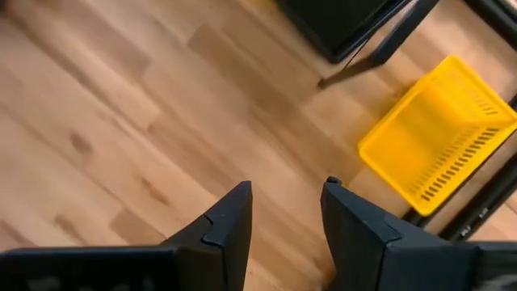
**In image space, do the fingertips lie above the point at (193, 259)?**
Yes.

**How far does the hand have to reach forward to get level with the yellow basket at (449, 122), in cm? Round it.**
25 cm ahead.

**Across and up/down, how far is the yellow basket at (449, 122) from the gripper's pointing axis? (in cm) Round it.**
Shift 24 cm right and 4 cm down.

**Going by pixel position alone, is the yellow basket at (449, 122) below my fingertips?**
No.

